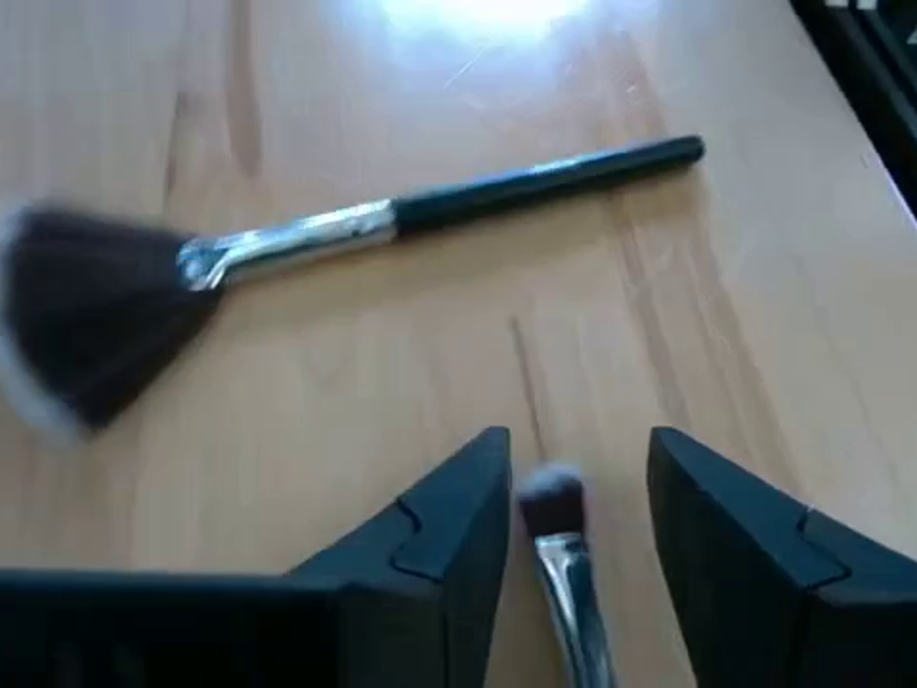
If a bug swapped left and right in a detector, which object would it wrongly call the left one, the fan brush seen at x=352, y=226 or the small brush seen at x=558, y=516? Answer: the small brush
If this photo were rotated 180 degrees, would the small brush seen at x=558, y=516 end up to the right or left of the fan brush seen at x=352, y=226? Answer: left
